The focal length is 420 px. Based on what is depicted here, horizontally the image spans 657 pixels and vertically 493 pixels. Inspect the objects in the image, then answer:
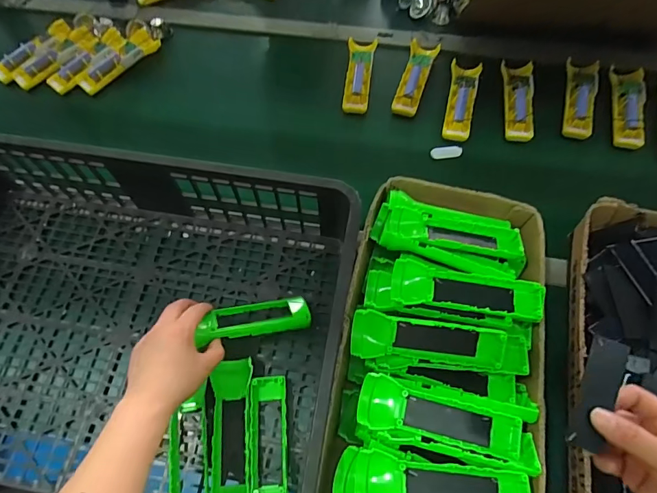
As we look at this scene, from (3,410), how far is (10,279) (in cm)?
18.5

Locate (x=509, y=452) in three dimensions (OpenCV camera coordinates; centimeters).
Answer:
(18.0, 20.5, 41.9)

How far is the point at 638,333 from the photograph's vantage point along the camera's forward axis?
1.567 ft

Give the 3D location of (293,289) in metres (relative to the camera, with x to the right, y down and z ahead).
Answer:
(-0.049, 0.060, 0.592)

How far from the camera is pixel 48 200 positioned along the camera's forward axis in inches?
26.27

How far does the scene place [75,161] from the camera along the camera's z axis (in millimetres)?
569

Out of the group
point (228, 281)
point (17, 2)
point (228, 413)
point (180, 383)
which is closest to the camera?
point (180, 383)

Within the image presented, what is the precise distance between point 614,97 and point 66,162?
0.885m

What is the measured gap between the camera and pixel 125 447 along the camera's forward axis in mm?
357

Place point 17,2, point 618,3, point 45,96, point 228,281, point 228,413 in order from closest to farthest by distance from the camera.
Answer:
point 228,413 → point 228,281 → point 618,3 → point 45,96 → point 17,2

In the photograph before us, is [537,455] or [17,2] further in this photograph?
[17,2]

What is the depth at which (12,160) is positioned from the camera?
59.9cm

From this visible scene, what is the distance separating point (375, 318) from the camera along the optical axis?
46.8cm

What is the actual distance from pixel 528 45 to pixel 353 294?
64.7cm

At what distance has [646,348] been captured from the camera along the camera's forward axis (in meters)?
0.470

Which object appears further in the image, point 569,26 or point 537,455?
point 569,26

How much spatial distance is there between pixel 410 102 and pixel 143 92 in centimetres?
51.0

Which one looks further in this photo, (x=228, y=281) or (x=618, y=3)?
(x=618, y=3)

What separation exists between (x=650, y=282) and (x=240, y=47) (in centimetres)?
80.5

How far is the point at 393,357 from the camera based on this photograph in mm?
464

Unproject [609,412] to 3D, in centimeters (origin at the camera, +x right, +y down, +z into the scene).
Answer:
(22.7, 13.4, 34.0)

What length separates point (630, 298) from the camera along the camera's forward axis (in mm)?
498

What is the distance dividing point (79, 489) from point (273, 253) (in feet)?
1.173
